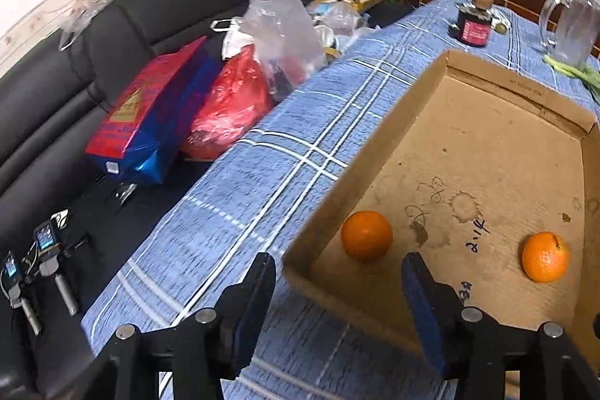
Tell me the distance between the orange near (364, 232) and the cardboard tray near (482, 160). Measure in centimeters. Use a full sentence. Measured point to point, the orange near (364, 232) and the cardboard tray near (482, 160) are 13.9 cm apart.
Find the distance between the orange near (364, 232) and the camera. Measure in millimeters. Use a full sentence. In camera coordinates, the orange near (364, 232) has a depth of 161 mm.
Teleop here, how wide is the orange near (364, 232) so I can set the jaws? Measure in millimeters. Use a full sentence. The real width of the orange near (364, 232) is roughly 31 mm.
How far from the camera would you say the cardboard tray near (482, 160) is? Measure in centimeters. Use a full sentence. The cardboard tray near (482, 160) is at a depth of 23.1 cm.
